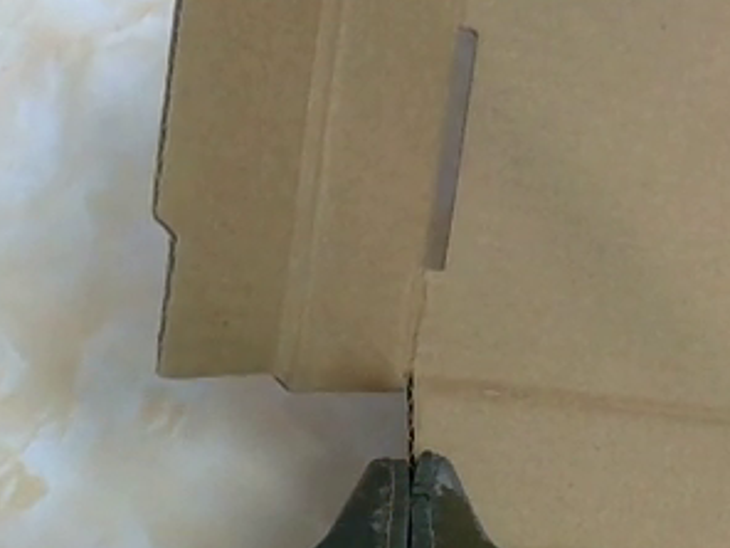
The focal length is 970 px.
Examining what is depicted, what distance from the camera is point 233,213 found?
14.1 centimetres

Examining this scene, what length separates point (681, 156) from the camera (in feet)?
0.572

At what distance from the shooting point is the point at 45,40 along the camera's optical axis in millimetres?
195

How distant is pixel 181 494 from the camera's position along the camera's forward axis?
174 mm

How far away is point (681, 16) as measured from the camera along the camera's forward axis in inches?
6.89

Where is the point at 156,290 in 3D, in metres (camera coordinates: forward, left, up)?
(0.184, 0.039, -0.003)

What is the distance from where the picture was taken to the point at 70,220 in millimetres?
186

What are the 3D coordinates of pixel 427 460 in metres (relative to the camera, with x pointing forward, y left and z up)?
(0.141, -0.009, -0.028)

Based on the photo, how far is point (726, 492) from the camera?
0.173m

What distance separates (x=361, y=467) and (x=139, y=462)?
0.041m

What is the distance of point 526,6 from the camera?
0.555 ft

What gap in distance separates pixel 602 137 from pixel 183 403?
90 mm

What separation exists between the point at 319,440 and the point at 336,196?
51 mm

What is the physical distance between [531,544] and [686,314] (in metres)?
0.050

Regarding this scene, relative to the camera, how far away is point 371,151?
0.156 metres

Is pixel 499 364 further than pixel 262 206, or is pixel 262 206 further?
pixel 499 364

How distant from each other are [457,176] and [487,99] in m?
0.014

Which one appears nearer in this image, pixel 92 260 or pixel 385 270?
pixel 385 270

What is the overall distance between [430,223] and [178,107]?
49 millimetres

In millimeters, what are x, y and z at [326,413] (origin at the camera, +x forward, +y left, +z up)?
(181, 7, -26)

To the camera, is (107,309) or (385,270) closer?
(385,270)
